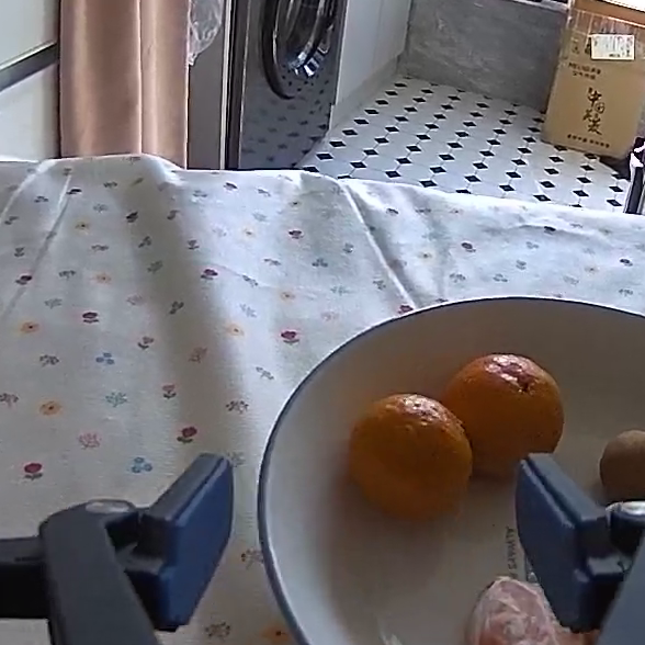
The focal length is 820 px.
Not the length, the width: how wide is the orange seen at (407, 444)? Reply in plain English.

Around 1.4 inches across.

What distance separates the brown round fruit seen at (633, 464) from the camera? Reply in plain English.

That's 10.0 inches.

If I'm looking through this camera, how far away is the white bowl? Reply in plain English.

That's 8.5 inches.

